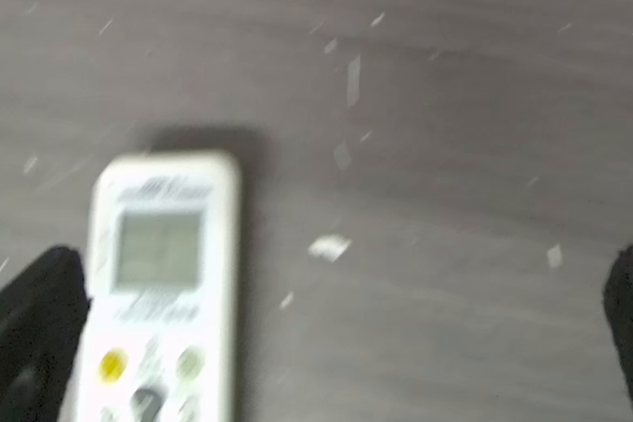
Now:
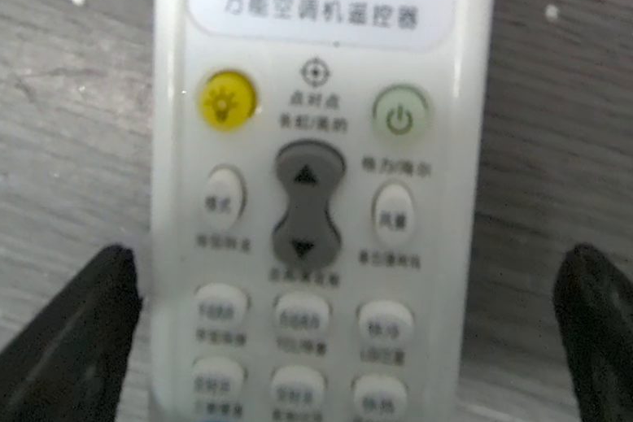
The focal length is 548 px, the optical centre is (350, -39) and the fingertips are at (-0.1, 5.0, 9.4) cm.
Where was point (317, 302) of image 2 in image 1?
out of view
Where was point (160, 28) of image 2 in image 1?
[85, 330]
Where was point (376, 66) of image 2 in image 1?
[179, 340]
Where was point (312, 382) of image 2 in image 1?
out of view
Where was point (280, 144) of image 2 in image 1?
[135, 387]
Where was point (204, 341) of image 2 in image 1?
out of view
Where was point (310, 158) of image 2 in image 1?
[148, 393]
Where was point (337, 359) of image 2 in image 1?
out of view
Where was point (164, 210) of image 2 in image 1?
out of view
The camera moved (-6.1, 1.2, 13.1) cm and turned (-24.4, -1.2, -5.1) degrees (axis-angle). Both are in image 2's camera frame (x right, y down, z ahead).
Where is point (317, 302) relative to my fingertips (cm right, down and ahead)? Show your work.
Same point in image 1: out of view, so can't triangulate
Depth ≈ 8.2 cm
Right of the camera ≈ -0.5 cm
Down from the camera ≈ 4.8 cm
Offset = (right, down, depth) − fingertips = (-0.5, 4.8, 8.2) − (-0.1, 5.0, 9.4) = (-0.4, -0.2, -1.2) cm
Between the fingers? yes
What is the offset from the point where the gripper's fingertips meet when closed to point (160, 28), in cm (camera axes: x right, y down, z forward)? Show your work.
Same point in image 1: (85, 330)
Lens distortion: small, but non-square pixels can throw off triangulation
Depth ≈ 8.0 cm
Right of the camera = (x − centre x) × depth / focal length = (160 − 350) × 8.0 / 548 = -2.8 cm
Down from the camera = (y − centre y) × depth / focal length = (28 − (-39)) × 8.0 / 548 = 1.0 cm
Offset = (right, down, depth) − fingertips = (-2.8, 1.0, 8.0) − (-0.1, 5.0, 9.4) = (-2.7, -4.0, -1.4) cm
Between the fingers? no
